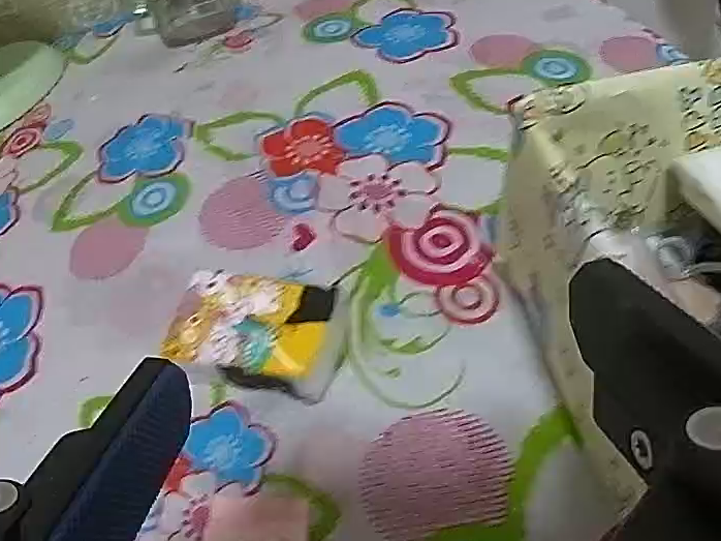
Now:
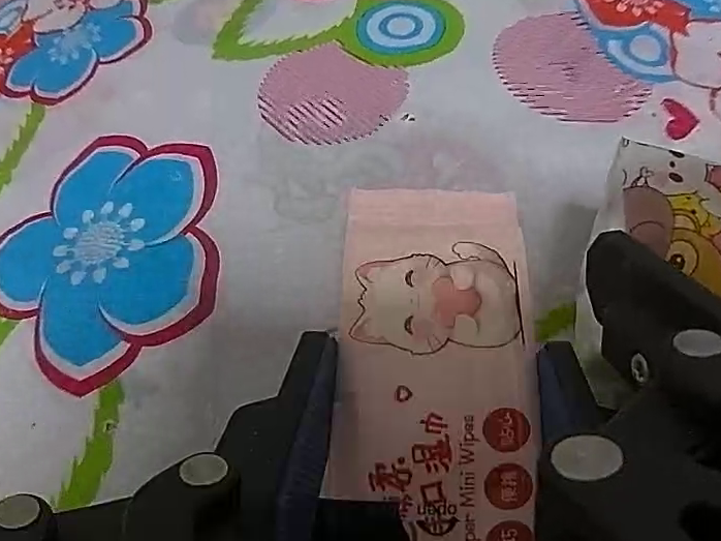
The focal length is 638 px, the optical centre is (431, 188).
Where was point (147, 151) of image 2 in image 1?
[11, 291]
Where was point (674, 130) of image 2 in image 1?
[297, 246]
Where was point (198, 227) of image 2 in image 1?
[33, 331]
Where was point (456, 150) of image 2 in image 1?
[163, 276]
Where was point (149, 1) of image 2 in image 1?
[20, 192]
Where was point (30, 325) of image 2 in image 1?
out of view
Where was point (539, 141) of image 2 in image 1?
[210, 265]
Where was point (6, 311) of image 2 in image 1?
out of view
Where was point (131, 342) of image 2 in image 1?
out of view
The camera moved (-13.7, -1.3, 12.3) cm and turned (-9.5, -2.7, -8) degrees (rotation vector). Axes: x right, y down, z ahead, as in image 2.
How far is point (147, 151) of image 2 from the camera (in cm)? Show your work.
In image 1: (11, 291)
Lens distortion: too large to triangulate
Depth by eye ≈ 20.4 cm
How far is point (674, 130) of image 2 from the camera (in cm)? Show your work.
In image 1: (297, 246)
Lens distortion: too large to triangulate
Depth by eye ≈ 20.5 cm
